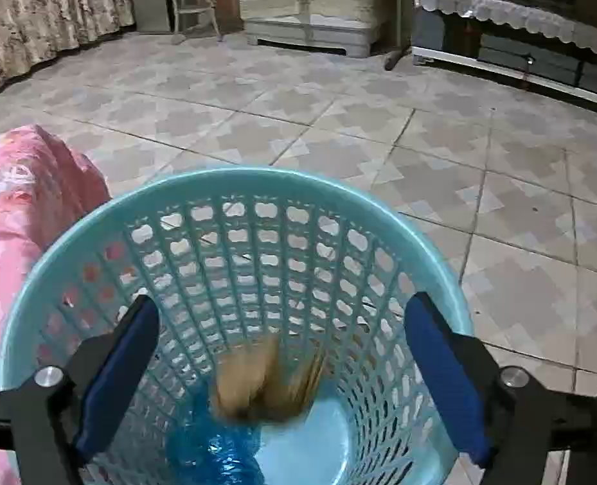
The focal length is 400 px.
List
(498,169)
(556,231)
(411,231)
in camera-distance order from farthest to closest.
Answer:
(498,169)
(556,231)
(411,231)

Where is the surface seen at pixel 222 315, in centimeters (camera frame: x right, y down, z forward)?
(-6.7, 6.5, 34.3)

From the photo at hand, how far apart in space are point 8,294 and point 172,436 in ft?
0.629

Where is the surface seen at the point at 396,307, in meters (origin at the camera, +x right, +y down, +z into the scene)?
(0.066, 0.044, 0.259)

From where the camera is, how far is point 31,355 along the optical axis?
0.580ft

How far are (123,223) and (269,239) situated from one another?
11.0 centimetres

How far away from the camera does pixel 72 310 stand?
0.728 ft

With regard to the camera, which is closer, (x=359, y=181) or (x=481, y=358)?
(x=481, y=358)

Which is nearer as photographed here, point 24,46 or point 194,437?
point 194,437

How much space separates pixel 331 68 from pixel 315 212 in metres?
1.664

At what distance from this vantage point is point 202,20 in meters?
2.265

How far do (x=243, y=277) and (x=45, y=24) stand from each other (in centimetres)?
274.7

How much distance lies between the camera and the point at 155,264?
0.288 meters

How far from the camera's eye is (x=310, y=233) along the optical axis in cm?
27.9

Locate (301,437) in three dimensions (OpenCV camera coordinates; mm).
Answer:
(4, 191, 355)

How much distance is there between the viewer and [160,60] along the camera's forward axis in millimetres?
1951

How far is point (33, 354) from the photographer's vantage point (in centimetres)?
17.8

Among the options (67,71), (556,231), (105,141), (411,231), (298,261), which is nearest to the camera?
(411,231)

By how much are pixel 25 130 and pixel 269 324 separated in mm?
391

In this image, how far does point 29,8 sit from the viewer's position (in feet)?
5.904

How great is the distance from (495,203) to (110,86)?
179.7cm

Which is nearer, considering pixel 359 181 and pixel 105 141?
pixel 359 181

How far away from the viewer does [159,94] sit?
1.589m
